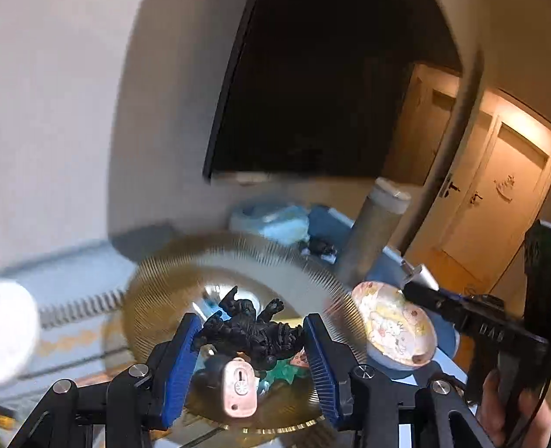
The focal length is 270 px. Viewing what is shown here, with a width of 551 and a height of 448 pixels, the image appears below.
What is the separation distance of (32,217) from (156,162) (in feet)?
0.62

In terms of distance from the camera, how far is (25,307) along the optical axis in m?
0.20

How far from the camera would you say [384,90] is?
42.8 cm

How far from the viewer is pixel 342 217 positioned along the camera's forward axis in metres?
0.56

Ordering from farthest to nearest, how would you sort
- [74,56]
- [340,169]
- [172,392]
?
[340,169] → [74,56] → [172,392]

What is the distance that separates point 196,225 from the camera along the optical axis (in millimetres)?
451

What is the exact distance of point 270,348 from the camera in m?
0.13

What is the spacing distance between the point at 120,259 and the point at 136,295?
0.14 metres

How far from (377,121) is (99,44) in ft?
1.53

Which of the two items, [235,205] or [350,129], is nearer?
[350,129]

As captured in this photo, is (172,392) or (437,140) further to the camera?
(437,140)

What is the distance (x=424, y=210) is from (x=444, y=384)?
177.0 cm

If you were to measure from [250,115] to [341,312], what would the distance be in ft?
0.87

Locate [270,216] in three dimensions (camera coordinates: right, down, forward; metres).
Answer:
(-0.008, -0.013, 0.452)

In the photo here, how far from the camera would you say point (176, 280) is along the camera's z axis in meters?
0.30

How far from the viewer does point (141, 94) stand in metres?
0.27

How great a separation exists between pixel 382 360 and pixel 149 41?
1.665 ft

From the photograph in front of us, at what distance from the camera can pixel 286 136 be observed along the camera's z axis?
333 millimetres

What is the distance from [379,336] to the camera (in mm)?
378

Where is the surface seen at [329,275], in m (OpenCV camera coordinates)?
(0.075, 0.069, 0.357)

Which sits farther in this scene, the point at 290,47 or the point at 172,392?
the point at 290,47

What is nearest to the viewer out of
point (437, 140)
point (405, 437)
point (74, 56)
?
point (74, 56)

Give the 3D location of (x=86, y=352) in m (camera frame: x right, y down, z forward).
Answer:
(-0.203, 0.135, 0.212)
